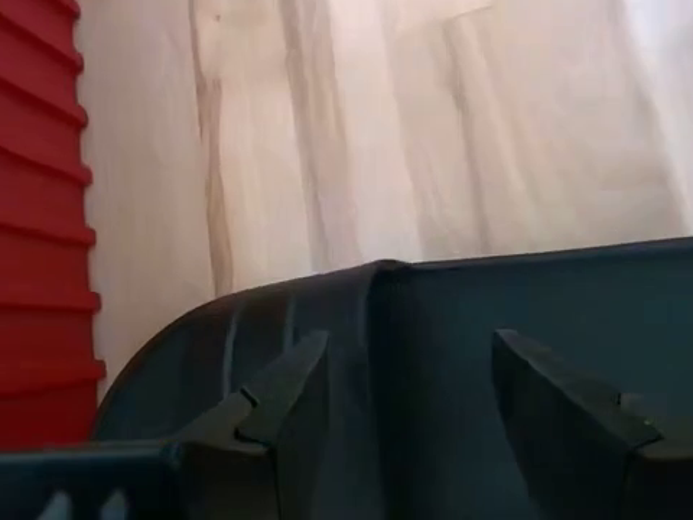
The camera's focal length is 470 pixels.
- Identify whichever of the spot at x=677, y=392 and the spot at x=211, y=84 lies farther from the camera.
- the spot at x=211, y=84
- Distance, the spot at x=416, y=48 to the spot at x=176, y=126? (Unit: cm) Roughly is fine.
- about 13 centimeters
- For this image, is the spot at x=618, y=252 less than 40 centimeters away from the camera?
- yes
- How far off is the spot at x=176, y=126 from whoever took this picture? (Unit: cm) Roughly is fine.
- about 25 centimeters
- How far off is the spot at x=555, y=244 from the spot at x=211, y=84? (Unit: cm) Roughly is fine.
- about 19 centimeters
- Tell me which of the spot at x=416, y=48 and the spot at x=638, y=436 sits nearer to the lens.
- the spot at x=638, y=436
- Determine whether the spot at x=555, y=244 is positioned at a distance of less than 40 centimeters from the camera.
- yes
